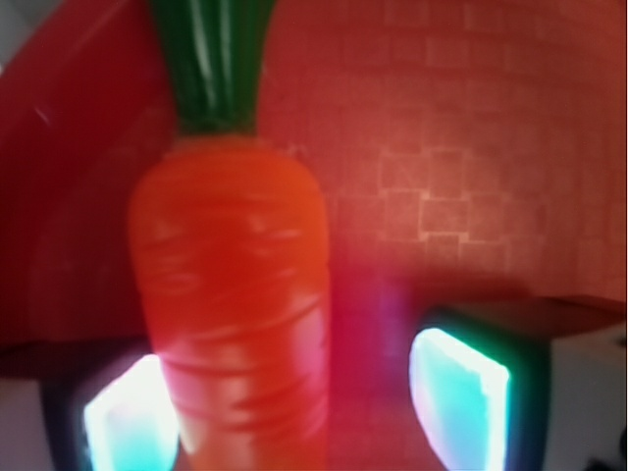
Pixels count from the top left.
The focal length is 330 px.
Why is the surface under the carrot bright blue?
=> The surface under the carrot is actually red, not blue.
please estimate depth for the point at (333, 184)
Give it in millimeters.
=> 73 mm
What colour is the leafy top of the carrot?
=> The carrot's top is green.
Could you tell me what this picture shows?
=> A toy-like orange carrot with a green top lies on a red surface with a woven-looking pattern, with two glowing gripper fingers reaching in from the bottom of the view.
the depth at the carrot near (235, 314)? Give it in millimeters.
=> 53 mm
